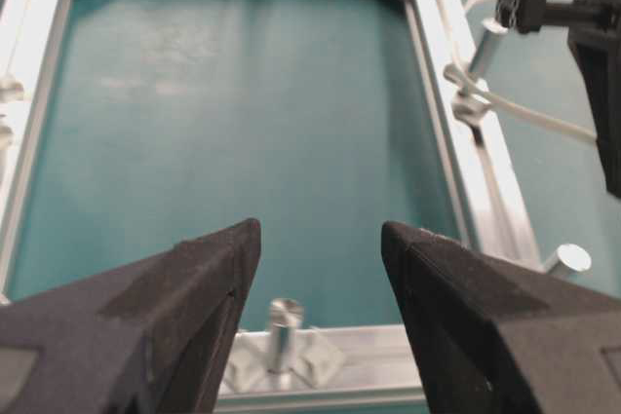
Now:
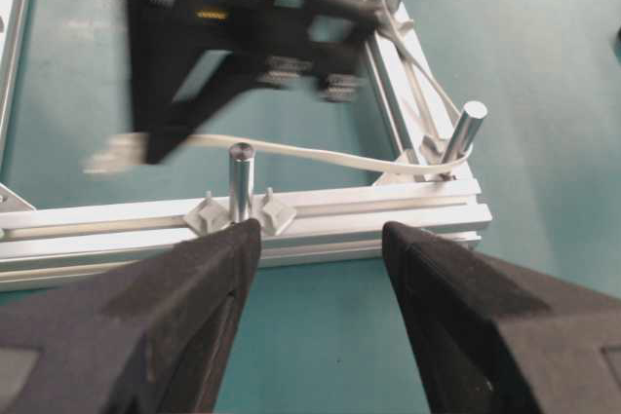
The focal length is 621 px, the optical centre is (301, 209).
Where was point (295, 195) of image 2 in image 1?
[344, 334]
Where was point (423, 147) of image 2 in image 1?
hidden
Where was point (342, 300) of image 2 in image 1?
out of view
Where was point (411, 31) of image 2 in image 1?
[491, 114]
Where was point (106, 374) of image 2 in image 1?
on the gripper
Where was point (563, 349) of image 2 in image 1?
on the gripper
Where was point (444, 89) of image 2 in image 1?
[523, 178]
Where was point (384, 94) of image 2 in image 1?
[454, 187]
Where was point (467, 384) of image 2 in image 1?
on the gripper
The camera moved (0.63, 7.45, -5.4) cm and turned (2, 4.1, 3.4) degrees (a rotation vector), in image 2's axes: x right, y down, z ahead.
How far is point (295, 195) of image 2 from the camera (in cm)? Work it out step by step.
Same point in image 1: (344, 334)
Lens distortion: small
Without the rotation = (344, 334) rotated by (-2, -4.1, -3.4) degrees = (308, 355)
Parallax in y = 355 - 195 = 160 px
Pixels from centre = 355 - 209 = 146 px
Depth = (focal length × move down - pixels from centre × move ahead) / parallax = (621 × 7.45 - 146 × (-5.4)) / 160 = (4626.45 - (-788.4)) / 160 = 5414.85 / 160 = 33.8 cm
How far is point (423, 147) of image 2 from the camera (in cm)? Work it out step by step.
Same point in image 1: hidden, so can't triangulate
Depth ≈ 37.4 cm
